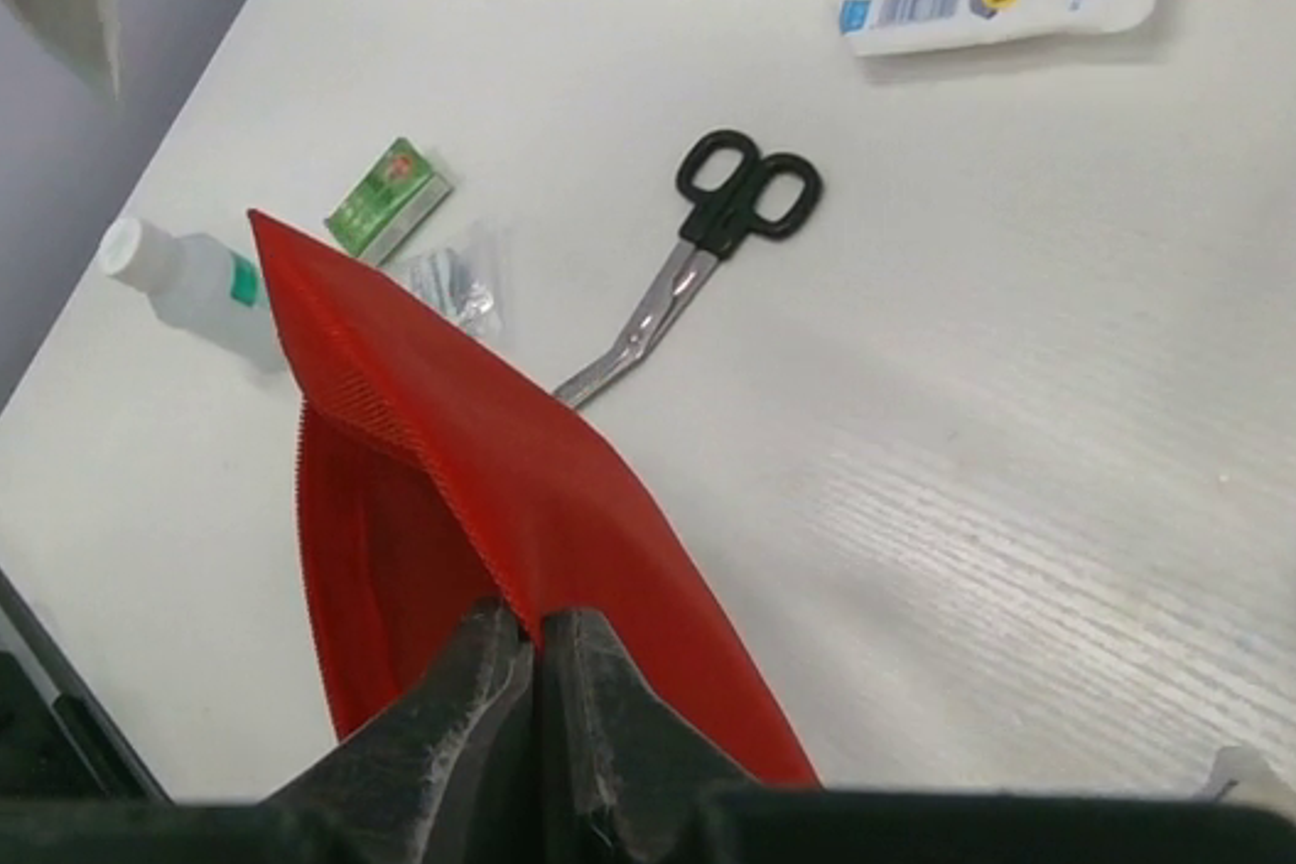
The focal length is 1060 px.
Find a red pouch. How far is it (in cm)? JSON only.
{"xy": [474, 499], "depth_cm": 14.9}
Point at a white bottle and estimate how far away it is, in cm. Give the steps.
Location: (200, 283)
Edge pixels: (181, 328), (225, 245)
Apparent span = √((225 - 181)² + (328 - 245)²) = 94 px
Physical span ≈ 4.2 cm
Distance from the camera = focal length · physical span / apparent span = 1060 · 4.2 / 94 = 47.4 cm
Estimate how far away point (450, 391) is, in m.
0.179
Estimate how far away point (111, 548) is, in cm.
55.9
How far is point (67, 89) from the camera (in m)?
0.650
